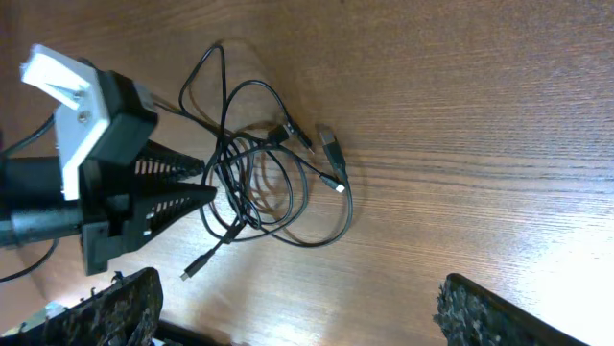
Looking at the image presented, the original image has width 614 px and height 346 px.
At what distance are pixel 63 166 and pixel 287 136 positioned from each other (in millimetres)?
183

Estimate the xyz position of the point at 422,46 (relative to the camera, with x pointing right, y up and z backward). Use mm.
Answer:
(90, 95, -235)

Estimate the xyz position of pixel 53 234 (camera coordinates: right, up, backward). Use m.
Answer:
(-0.162, -0.040, -0.198)

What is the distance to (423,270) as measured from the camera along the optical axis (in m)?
0.307

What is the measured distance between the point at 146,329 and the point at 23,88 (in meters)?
0.601

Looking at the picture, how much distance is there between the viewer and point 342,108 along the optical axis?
28.0 centimetres

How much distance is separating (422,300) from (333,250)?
4.11 inches

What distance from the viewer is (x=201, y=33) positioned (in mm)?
313

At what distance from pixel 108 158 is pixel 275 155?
16.7 cm

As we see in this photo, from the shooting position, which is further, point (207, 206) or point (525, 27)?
point (207, 206)

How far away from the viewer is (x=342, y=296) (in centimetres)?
36.8

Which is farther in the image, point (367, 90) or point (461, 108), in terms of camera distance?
point (367, 90)

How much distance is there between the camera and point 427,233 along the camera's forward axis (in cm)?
29.0

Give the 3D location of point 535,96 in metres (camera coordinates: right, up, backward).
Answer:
(0.163, 0.053, -0.216)

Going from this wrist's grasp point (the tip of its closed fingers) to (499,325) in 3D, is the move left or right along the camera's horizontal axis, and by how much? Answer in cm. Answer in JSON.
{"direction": "right", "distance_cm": 4.3}

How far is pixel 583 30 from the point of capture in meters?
0.194

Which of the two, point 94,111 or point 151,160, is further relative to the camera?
point 151,160

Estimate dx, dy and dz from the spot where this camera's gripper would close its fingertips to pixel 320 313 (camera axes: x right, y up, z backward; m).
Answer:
(0.021, -0.145, -0.300)

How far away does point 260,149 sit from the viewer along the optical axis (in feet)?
1.073

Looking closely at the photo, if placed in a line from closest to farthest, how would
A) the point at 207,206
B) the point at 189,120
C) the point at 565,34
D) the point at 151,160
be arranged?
1. the point at 565,34
2. the point at 151,160
3. the point at 189,120
4. the point at 207,206

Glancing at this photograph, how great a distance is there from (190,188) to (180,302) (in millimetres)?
375

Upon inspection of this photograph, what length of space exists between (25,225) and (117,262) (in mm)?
458

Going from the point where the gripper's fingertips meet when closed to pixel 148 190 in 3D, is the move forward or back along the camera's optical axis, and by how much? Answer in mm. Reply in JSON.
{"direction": "forward", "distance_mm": 123}

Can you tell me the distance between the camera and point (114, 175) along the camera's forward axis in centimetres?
20.8

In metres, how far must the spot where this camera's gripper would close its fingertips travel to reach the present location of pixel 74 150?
0.160

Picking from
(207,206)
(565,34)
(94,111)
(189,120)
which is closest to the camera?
(94,111)

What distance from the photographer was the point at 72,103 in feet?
0.568
